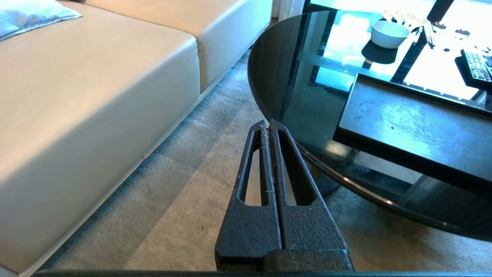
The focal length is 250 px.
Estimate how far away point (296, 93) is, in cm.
63.7
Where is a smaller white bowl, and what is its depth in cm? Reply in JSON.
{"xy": [390, 33], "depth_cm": 85.6}
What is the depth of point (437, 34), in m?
0.920
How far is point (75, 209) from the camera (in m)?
0.645
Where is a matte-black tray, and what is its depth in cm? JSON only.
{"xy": [419, 129], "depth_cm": 55.7}
